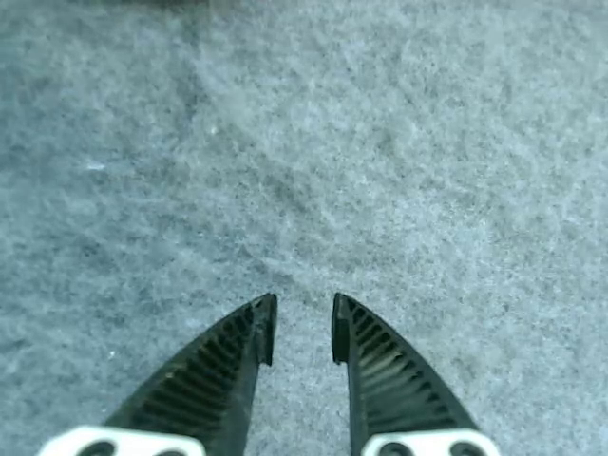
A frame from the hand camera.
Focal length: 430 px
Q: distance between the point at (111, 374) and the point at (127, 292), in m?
0.024 m

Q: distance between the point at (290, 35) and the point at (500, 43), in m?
0.094 m

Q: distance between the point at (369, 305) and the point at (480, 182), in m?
0.068 m

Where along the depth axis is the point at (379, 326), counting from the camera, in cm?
10.9 cm

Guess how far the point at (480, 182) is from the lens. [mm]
170 mm

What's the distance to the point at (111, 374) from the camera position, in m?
0.123 m

